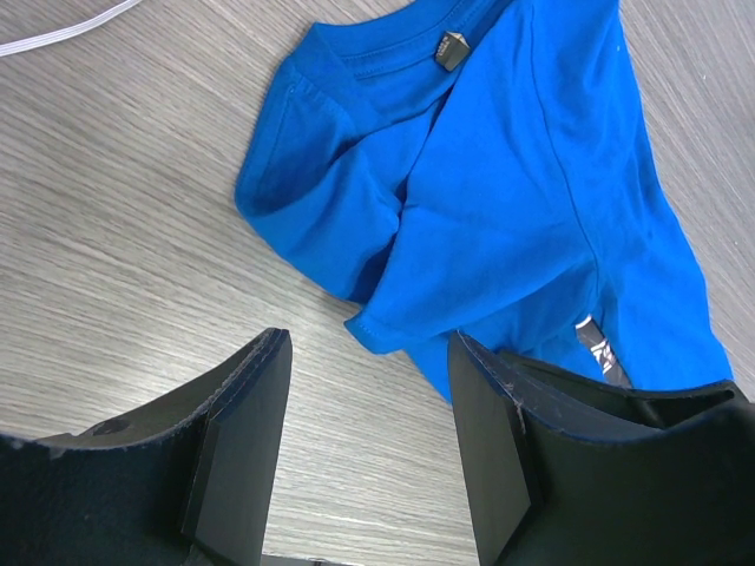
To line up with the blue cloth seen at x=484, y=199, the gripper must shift right.
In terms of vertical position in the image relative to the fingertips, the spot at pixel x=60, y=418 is further down.
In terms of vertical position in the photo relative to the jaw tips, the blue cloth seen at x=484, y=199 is further up.
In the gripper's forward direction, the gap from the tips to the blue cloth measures 0.116 m.
